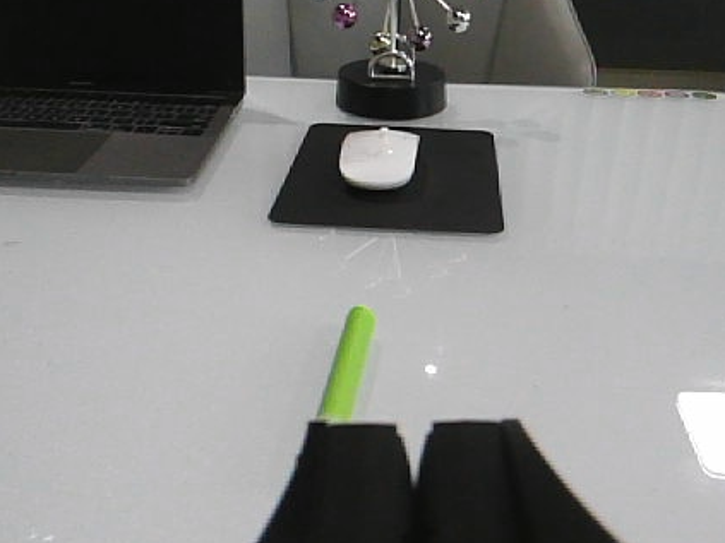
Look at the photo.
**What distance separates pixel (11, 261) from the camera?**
Around 532 millimeters.

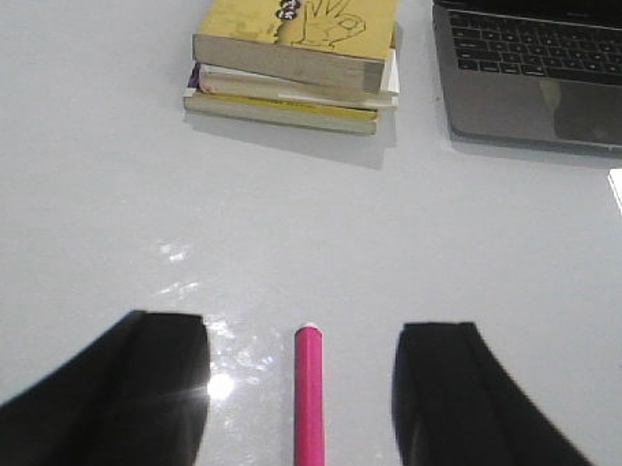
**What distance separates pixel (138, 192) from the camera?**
Around 464 millimeters.

